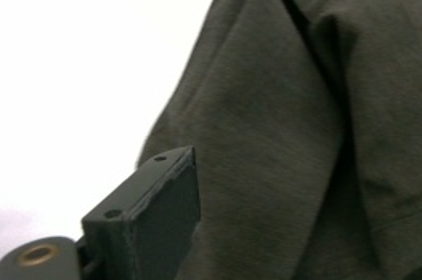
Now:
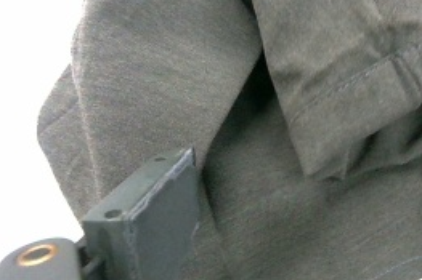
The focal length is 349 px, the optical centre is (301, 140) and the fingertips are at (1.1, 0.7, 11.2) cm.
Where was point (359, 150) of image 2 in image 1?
out of view
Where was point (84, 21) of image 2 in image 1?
[205, 107]
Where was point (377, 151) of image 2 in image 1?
out of view
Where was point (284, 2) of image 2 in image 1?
[385, 122]
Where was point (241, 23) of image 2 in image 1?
[330, 112]
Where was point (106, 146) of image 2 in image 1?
[219, 231]
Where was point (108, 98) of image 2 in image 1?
[224, 186]
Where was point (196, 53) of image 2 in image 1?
[293, 141]
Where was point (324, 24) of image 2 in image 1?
[419, 149]
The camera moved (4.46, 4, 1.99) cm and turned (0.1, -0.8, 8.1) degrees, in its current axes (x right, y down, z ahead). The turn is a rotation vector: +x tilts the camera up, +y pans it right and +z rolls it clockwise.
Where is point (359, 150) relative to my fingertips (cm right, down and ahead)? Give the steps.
Same point in image 1: out of view, so can't triangulate
Estimated depth ≈ 13.6 cm
Right of the camera = (x − centre x) × depth / focal length = (359 − 301) × 13.6 / 349 = 2.3 cm
Down from the camera = (y − centre y) × depth / focal length = (150 − 140) × 13.6 / 349 = 0.4 cm
Offset = (right, down, depth) − fingertips = (2.3, 0.4, 13.6) − (1.1, 0.7, 11.2) = (1.2, -0.3, 2.4) cm
Between the fingers? no
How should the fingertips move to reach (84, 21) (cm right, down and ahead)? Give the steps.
Same point in image 1: (205, 107)
Lens distortion: small
Corrected for the turn = (205, 107) rotated by (-0.1, 0.8, -8.1) degrees = (207, 121)
Shift in x = 207 − 84 = 123 px
Pixels from centre = 207 − 301 = -94 px
Depth = (focal length × move right − pixels from centre × move ahead) / shift = (349 × 4.46 − (-94) × 1.99) / 123 = (1556.54 − (-187.06)) / 123 = 1743.6 / 123 = 14.2 cm
Right of the camera ≈ -9.0 cm
Down from the camera ≈ -4.9 cm
Offset = (right, down, depth) − fingertips = (-9.0, -4.9, 14.2) − (1.1, 0.7, 11.2) = (-10.1, -5.6, 3.0) cm
Between the fingers? no
